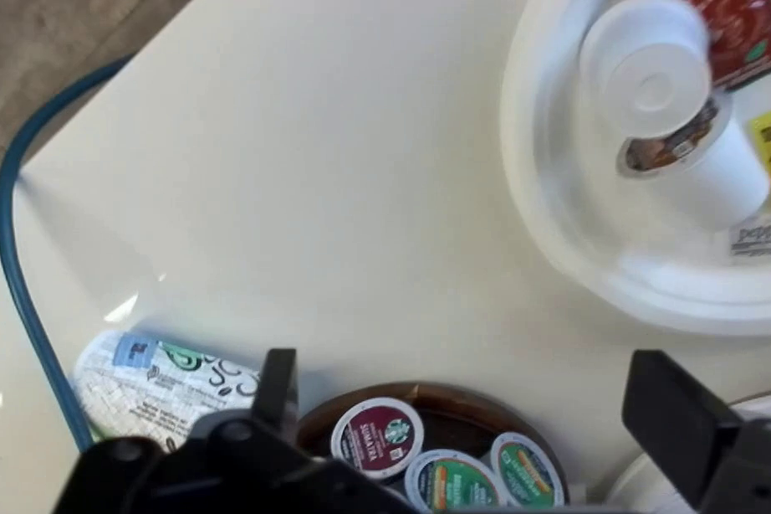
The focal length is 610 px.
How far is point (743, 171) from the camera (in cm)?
25.4
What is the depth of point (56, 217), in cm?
35.4
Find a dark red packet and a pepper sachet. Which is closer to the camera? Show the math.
Dark red packet: pixel (747, 41), depth ≈ 25.3 cm
Pepper sachet: pixel (768, 234), depth ≈ 29.0 cm
Compare the depths: 25.3 < 29.0
Answer: dark red packet
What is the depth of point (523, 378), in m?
0.36
